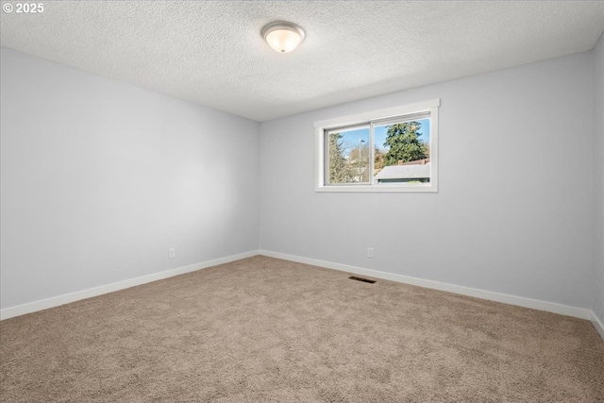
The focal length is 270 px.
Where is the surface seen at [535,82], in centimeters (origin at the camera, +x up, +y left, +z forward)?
(119, -234, 274)

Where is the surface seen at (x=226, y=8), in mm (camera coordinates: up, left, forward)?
(1424, 562, 2018)

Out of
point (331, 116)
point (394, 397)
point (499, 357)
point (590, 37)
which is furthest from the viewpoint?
point (331, 116)

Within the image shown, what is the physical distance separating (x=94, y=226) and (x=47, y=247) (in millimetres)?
444

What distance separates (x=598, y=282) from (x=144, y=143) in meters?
4.95

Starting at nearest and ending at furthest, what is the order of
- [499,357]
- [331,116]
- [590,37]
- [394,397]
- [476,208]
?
[394,397] < [499,357] < [590,37] < [476,208] < [331,116]

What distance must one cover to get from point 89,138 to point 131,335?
7.31ft

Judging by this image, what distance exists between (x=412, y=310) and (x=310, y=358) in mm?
1300

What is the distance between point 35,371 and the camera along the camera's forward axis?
1726mm

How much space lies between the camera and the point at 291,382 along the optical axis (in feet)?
5.34

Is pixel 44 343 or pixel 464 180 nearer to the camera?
pixel 44 343

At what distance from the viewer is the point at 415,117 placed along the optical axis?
3.59 metres

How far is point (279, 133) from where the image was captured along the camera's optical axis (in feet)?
16.2

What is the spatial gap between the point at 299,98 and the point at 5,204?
341 cm

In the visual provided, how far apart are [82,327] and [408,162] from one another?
3.96m

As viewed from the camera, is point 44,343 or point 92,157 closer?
point 44,343

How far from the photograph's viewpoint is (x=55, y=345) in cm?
204

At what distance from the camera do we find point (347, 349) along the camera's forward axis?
1.99 m

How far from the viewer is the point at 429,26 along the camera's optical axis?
2.22m

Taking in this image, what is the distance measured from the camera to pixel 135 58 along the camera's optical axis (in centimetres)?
277

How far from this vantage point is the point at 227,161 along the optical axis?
465 centimetres

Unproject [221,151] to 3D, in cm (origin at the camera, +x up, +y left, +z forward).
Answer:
(83, 134, 455)

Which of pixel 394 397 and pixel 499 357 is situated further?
pixel 499 357
